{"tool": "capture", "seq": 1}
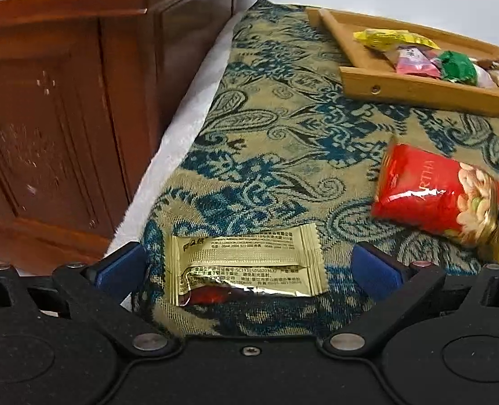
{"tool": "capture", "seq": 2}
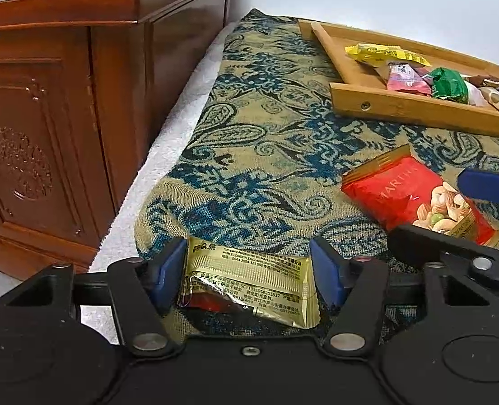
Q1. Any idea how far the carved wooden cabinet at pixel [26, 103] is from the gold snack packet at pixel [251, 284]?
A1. 0.26 m.

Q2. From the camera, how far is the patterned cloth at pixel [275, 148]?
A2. 0.24 m.

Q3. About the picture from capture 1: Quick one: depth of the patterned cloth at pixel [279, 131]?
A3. 0.24 m.

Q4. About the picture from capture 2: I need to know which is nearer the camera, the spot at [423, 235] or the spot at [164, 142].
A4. The spot at [423, 235].

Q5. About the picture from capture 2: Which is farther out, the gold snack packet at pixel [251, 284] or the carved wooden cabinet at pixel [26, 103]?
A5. The carved wooden cabinet.

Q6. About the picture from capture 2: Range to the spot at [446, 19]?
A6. 0.59 m.

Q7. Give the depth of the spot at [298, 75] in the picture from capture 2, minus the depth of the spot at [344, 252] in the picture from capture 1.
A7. 0.17 m.

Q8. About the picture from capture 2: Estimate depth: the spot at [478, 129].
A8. 0.26 m.

